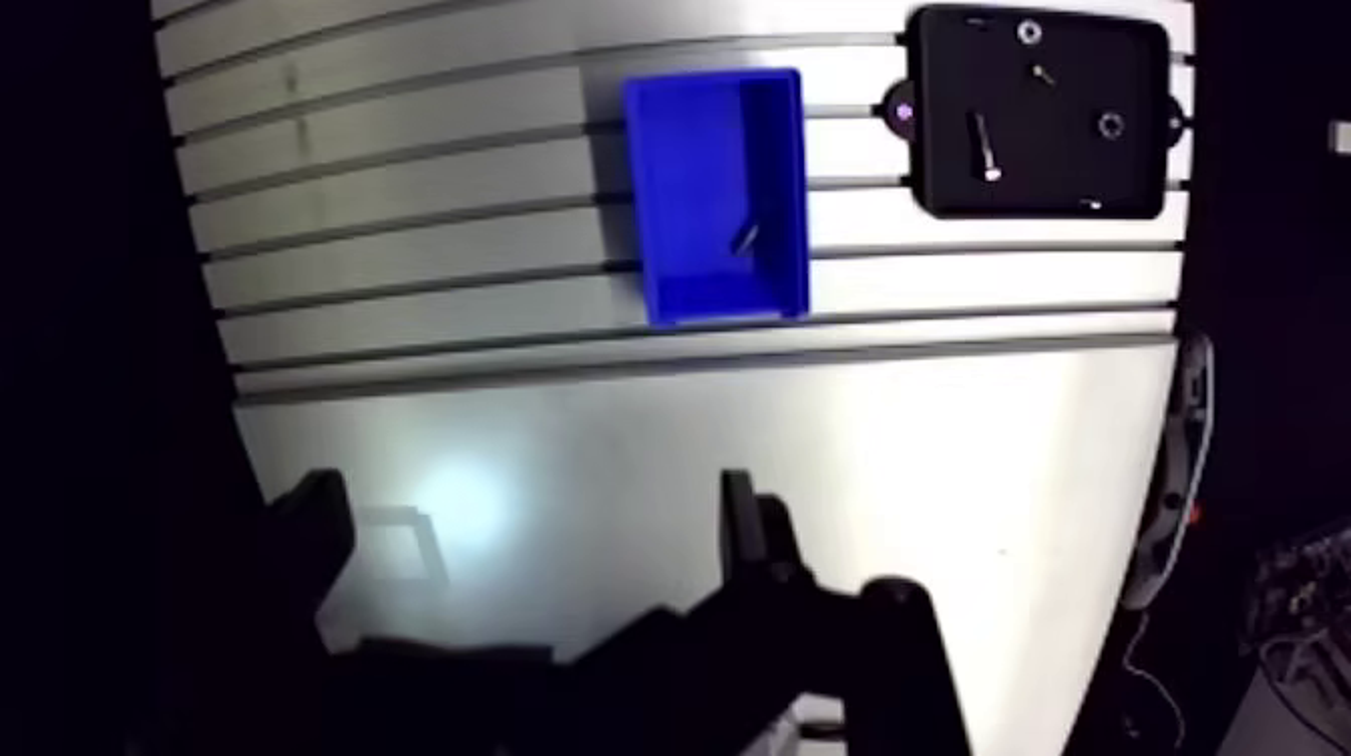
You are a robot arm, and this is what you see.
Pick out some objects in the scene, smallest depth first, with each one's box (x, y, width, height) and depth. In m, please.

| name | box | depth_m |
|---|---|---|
| metal nut | [1098, 111, 28, 30] | 0.465 |
| blue plastic bin | [625, 68, 183, 258] | 0.504 |

